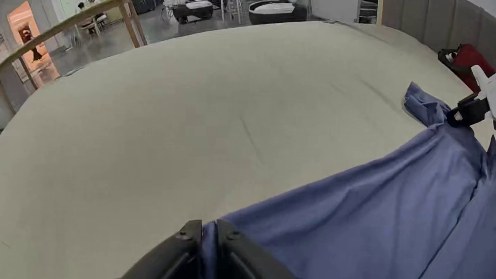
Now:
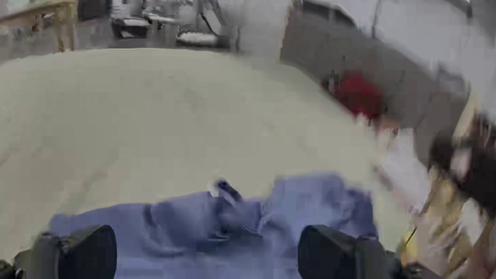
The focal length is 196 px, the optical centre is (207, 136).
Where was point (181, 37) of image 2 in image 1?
[256, 10]
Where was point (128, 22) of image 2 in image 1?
[191, 6]
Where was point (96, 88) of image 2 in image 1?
[250, 83]
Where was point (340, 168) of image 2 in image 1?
out of view
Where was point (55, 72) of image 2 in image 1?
[164, 68]
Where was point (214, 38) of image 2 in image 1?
[291, 6]
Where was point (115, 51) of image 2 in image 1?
[219, 33]
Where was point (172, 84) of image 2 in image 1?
[332, 68]
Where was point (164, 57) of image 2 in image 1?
[283, 34]
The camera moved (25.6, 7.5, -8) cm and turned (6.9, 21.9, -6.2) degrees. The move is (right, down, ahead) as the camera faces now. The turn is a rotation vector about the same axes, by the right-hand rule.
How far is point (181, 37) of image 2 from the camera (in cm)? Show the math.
Match in image 1: (256, 10)
Lens distortion: too large to triangulate
Estimated depth ≈ 231.3 cm
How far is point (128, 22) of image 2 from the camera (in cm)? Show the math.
Match in image 1: (191, 6)
Lens distortion: too large to triangulate
Estimated depth ≈ 294.4 cm
